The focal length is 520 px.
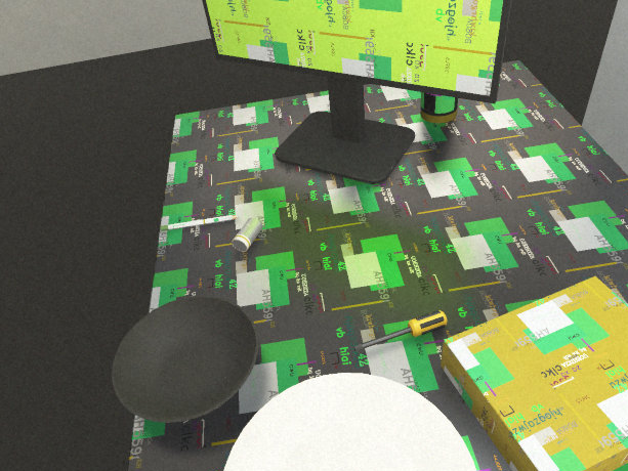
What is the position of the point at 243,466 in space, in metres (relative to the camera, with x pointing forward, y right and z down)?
(0.535, -0.073, 0.237)

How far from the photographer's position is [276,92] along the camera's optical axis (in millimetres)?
2878

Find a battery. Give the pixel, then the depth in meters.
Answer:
(247, 234), 0.774 meters

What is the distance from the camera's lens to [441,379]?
59.8cm

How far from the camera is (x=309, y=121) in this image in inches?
39.78

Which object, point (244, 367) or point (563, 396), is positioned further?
point (244, 367)

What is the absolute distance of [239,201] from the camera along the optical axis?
2.860 ft

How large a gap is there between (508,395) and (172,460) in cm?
35.9

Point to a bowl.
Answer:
[184,358]

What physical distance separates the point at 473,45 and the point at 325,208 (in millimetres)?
319

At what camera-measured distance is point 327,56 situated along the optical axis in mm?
840

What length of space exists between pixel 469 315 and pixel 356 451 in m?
0.226

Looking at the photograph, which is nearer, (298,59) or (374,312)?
(374,312)

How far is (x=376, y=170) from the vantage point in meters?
0.876

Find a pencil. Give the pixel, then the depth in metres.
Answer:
(198,222), 0.832 metres

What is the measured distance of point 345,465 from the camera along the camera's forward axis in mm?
535

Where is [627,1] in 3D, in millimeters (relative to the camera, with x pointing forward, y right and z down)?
(1039, 622, -465)

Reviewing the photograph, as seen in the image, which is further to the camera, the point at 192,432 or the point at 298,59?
the point at 298,59

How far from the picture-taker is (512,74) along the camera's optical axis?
1.077 metres

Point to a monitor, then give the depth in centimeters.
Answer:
(360,51), 80.4 centimeters

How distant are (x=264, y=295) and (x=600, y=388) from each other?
410 millimetres
